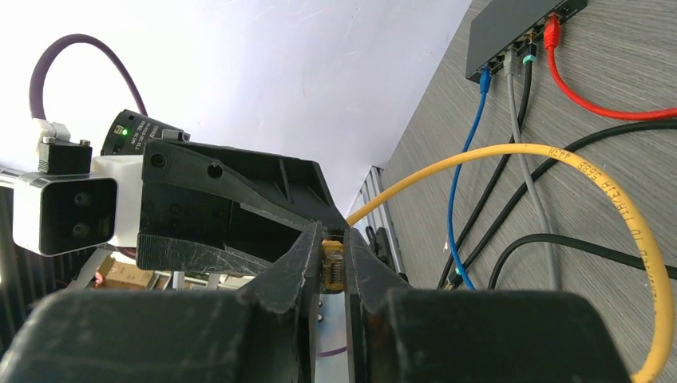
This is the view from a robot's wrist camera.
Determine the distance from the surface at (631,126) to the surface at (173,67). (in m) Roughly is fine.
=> Somewhere around 0.74 meters.
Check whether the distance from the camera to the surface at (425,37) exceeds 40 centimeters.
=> yes
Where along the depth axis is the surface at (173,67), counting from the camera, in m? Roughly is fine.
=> That's 0.69 meters.
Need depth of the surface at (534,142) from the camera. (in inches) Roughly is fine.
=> Looks like 14 inches.
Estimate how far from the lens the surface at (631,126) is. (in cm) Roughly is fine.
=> Roughly 26 centimeters.
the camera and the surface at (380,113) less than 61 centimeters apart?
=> no
